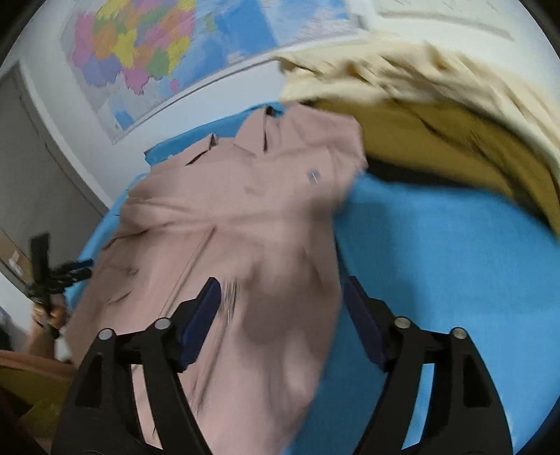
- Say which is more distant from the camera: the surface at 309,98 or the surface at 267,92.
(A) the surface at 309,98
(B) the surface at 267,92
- B
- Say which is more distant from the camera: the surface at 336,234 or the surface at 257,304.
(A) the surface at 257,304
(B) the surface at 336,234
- B
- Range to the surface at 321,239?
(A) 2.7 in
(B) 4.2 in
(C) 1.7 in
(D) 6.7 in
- D
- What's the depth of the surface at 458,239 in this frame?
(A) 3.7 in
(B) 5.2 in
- B
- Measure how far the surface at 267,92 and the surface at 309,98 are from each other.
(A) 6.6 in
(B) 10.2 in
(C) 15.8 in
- A
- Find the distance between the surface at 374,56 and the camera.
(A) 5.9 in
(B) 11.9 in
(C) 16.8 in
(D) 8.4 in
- A
